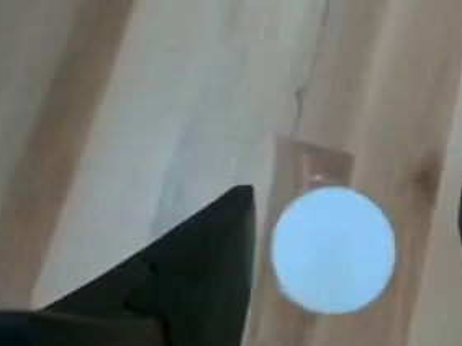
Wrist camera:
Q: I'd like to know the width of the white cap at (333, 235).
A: approximately 43 millimetres
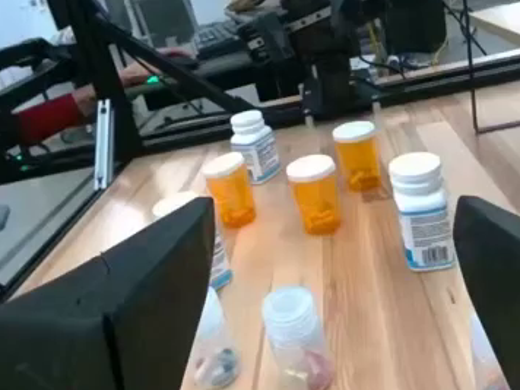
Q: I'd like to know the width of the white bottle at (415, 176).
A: approximately 35 millimetres
